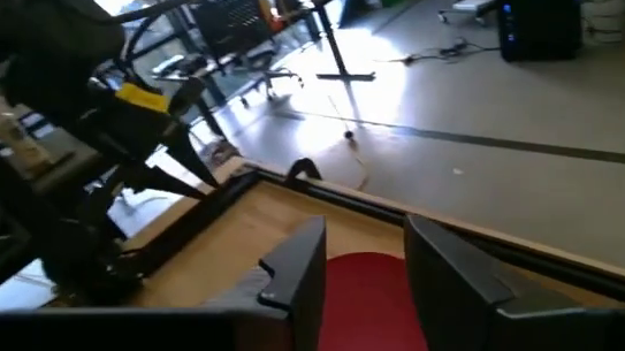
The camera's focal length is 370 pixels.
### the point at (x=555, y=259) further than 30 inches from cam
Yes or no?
no

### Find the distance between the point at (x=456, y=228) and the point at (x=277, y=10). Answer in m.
2.691

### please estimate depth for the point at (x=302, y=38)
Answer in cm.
413.9

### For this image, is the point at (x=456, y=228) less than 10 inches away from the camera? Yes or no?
no

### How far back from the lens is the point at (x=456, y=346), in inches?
2.9

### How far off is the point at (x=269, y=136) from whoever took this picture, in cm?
323.3

